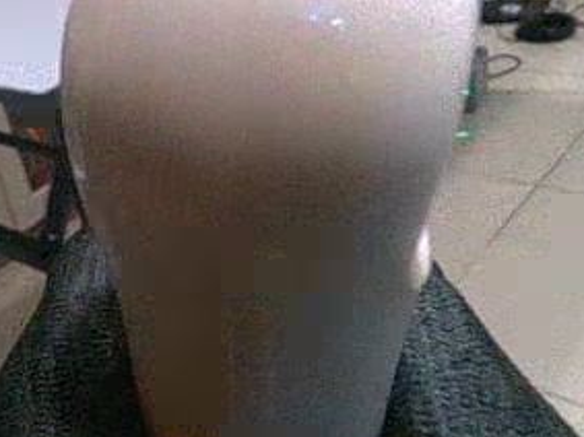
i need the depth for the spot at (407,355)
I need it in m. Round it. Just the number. 0.07
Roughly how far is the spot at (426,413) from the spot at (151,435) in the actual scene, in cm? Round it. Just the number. 2
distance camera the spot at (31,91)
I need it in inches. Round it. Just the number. 23
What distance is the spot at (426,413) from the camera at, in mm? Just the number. 63
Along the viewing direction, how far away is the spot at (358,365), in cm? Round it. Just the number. 6
